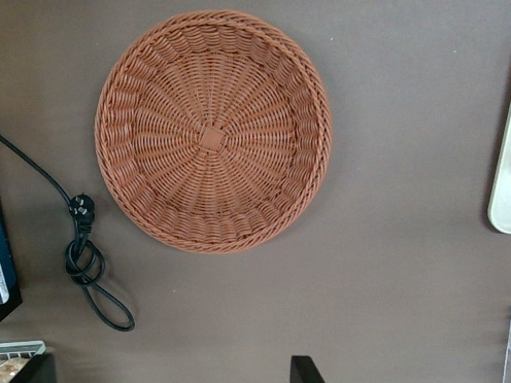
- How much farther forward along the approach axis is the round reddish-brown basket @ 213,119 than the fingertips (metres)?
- 0.385 metres
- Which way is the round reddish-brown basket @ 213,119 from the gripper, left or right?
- right
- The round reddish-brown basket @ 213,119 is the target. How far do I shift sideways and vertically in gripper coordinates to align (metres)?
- right by 0.025 metres, up by 0.139 metres
